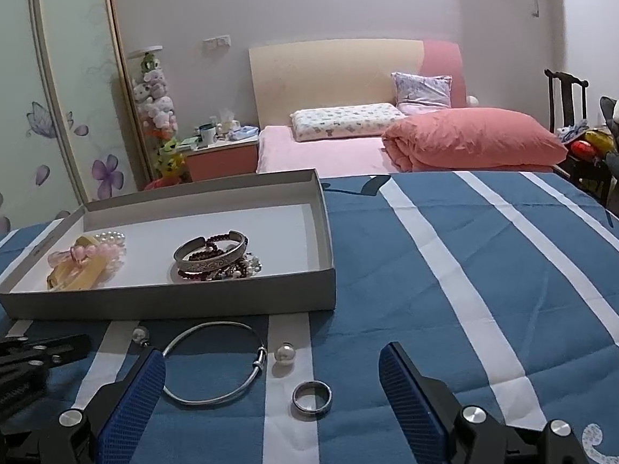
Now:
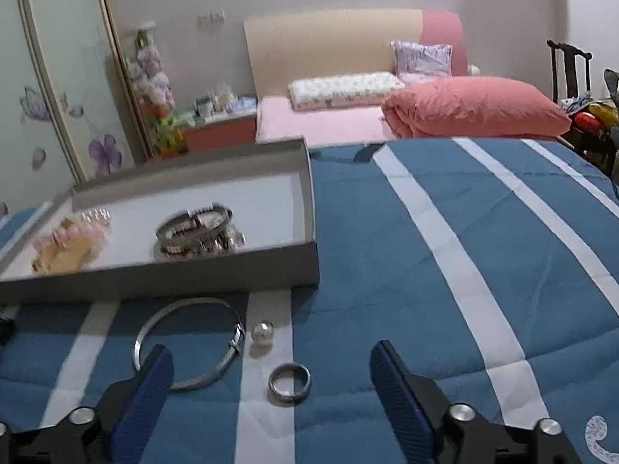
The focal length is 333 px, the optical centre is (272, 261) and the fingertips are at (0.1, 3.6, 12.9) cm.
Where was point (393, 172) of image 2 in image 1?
[398, 204]
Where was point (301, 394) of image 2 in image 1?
[323, 409]
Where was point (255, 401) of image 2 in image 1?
[279, 416]
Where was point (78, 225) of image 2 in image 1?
[95, 244]
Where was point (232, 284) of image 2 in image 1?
[251, 307]
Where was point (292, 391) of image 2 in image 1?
[314, 406]
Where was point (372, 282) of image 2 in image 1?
[383, 307]
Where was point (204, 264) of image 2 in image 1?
[222, 287]
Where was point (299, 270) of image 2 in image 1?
[316, 296]
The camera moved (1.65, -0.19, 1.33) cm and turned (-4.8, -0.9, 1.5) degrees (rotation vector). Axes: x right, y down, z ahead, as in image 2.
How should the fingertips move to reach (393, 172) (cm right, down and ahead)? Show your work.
Match in image 1: (398, 204)
Lens distortion: too large to triangulate
Depth: about 32.9 cm
Right of the camera: about 12.8 cm
Down from the camera: about -9.4 cm
Offset = (right, down, depth) - fingertips = (12.8, -9.4, 32.9) - (0.1, 3.6, 12.9) = (12.7, -13.0, 20.0) cm
Is that point where the fingertips would close? no
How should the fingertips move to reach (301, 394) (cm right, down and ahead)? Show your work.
Match in image 1: (323, 409)
Lens distortion: significant, but it mostly cancels in the depth
Without the rotation = (323, 409) rotated by (4.8, 0.9, -1.5) degrees = (330, 376)
Disparity in x = 330 - 301 = 29 px
Pixels from centre = 330 - 272 = 58 px
Depth = (focal length * move right - pixels from centre * move ahead) / disparity = (333 * 1.65 - 58 * 1.33) / 29 = (549.45 - 77.14) / 29 = 472.31 / 29 = 16.3 cm
Right of the camera: about 1.5 cm
Down from the camera: about 6.9 cm
Offset = (right, down, depth) - fingertips = (1.5, 6.9, 16.3) - (0.1, 3.6, 12.9) = (1.4, 3.3, 3.4) cm
Is that point where the fingertips would close? no
